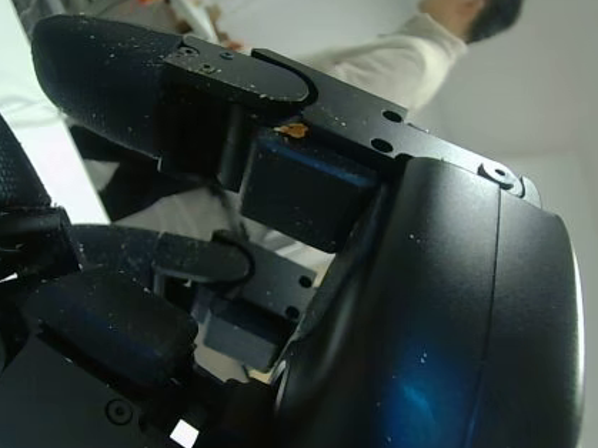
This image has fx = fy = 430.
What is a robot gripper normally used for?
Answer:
It is used for grasping and moving objects.
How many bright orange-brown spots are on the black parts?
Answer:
Just one
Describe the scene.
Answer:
Black mechanical gripper parts fill most of the view, with a glossy rounded housing on the right. Behind them, blurred, is a person with dark hair in pale clothing, against a plain light grey background.
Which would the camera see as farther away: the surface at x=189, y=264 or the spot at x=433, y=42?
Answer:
the spot at x=433, y=42
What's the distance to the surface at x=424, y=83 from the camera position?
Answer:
46.0 in
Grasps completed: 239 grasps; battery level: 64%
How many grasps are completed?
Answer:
239 grasps have been completed.
